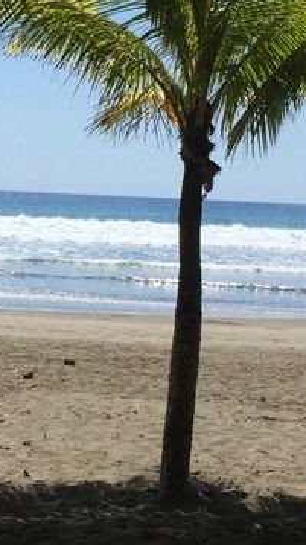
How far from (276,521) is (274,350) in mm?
9523

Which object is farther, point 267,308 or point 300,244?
point 300,244

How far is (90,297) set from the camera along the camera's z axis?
82.0ft

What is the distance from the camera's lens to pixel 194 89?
7.50 m

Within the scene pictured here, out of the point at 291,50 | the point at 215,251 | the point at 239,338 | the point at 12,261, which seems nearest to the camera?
the point at 291,50

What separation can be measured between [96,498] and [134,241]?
39540 millimetres

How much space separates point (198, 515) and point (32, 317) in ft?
42.6

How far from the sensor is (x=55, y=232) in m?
50.6

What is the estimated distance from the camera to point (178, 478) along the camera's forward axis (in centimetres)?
743

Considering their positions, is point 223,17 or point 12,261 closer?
point 223,17

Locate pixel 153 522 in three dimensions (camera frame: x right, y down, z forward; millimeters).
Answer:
(-3, 1443, 6741)

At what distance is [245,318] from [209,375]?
765cm

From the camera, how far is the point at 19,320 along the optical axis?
748 inches

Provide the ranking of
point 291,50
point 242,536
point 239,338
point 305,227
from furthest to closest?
1. point 305,227
2. point 239,338
3. point 291,50
4. point 242,536

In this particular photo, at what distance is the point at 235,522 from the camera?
264 inches

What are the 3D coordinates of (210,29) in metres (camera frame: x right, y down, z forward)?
(0.37, -1.55, 7.37)

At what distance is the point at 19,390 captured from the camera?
1176cm

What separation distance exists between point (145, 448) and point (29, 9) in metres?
3.70

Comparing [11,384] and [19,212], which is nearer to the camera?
[11,384]

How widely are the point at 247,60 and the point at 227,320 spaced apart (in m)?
13.2

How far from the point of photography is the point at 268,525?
6.63 meters

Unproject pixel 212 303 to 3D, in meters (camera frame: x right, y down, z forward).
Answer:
(1.23, 0.65, 24.29)

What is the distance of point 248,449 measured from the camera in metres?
9.24
